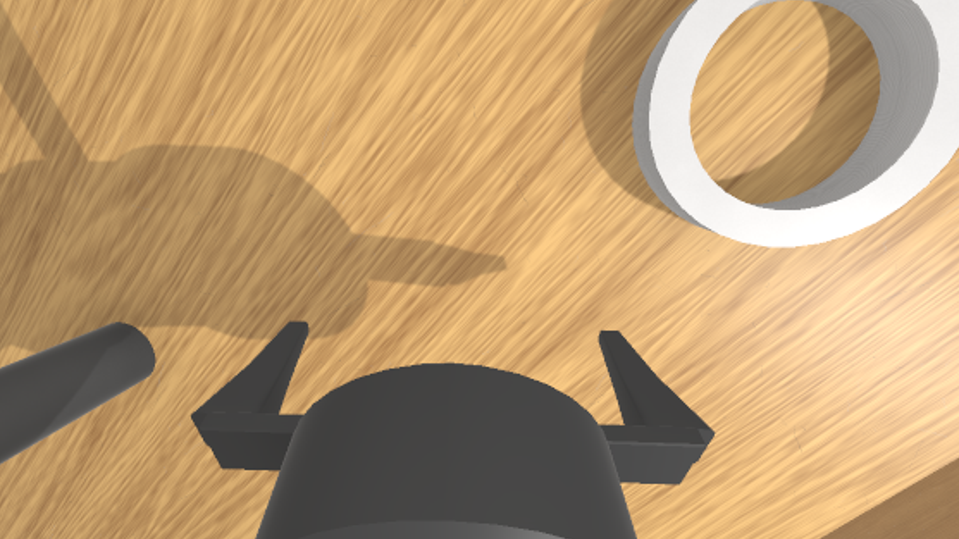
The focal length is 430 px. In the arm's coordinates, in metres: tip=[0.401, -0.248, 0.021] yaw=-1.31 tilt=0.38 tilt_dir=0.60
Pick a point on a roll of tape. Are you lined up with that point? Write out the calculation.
Roll of tape: pixel (915, 64)
Spot straight below the gripper: (468, 289)
Offset right in the picture ≈ 0.154 m
Offset up in the picture ≈ 0.097 m
Picture right, in the arm's axes = (cos(yaw), sin(yaw)) = (cos(-1.31), sin(-1.31)) = (0.258, -0.966)
Picture up, in the arm's axes = (-sin(yaw), cos(yaw)) = (0.966, 0.258)
Move = offset right × picture right + offset up × picture up = 0.154 × (0.258, -0.966) + 0.097 × (0.966, 0.258) = (0.133, -0.124) m
Goal = tip + move = (0.401, -0.248) + (0.133, -0.124) = (0.534, -0.372) m
Distance to move = √(0.133² + (-0.124)²) = 0.182 m
Lined up (within 0.02 m)? 0.182 ≥ 0.02, so no
